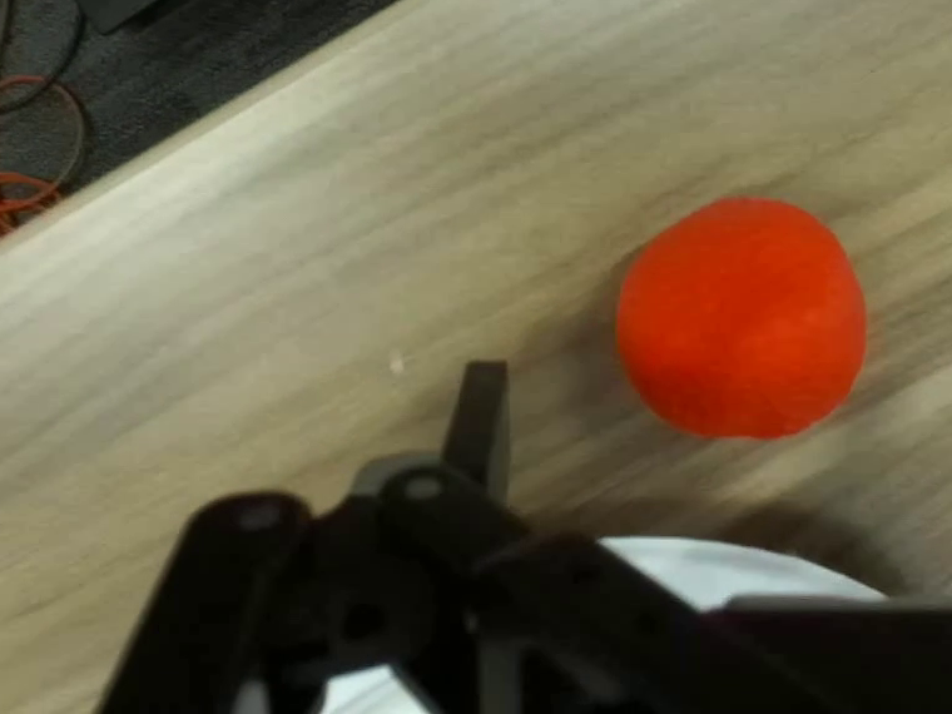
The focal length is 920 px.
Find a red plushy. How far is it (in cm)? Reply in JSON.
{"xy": [743, 320], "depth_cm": 14.4}
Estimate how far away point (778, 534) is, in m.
0.20
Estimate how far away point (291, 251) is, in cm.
18.1
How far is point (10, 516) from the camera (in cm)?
18.6
